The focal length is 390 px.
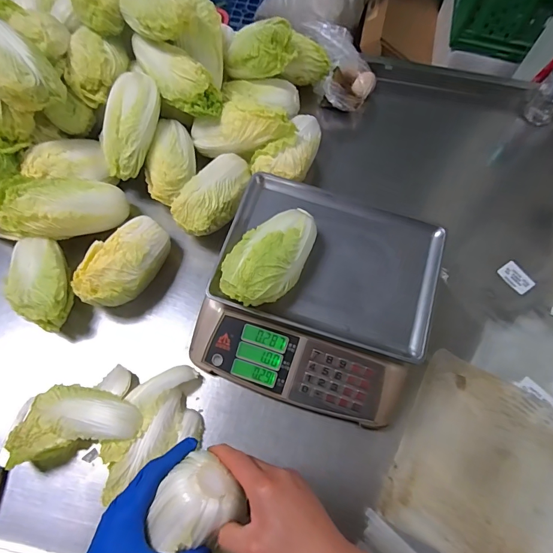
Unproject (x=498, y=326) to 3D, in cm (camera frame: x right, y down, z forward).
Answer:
(37.3, 8.5, 66.3)

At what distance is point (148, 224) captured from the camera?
622mm

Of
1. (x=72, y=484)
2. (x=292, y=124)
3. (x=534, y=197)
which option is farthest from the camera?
(x=534, y=197)

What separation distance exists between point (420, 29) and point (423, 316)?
4.024ft

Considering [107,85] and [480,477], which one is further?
[107,85]

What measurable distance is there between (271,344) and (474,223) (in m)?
0.751

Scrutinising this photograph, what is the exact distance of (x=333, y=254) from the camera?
608 millimetres

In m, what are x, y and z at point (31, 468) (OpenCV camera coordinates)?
(-0.355, 0.279, 0.544)

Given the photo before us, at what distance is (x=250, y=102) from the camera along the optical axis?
0.678 metres

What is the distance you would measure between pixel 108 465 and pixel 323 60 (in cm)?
82.3

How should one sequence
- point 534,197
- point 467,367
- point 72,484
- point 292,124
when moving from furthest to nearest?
point 534,197 > point 292,124 > point 467,367 > point 72,484

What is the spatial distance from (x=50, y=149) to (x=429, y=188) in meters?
1.014

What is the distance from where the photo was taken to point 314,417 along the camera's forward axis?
0.589 metres

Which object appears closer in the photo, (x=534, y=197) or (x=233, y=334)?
(x=233, y=334)

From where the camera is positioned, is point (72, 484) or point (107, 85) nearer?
point (72, 484)

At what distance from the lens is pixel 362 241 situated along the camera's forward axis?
2.041 ft

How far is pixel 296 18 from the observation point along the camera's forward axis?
132.6 cm

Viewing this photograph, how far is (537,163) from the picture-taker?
0.923m

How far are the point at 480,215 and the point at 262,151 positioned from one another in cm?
66.2

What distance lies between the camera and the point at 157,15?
24.64 inches

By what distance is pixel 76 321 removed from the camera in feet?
2.040

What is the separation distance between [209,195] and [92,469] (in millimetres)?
447

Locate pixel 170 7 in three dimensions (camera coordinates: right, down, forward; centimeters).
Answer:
(-16.2, -40.8, 61.6)
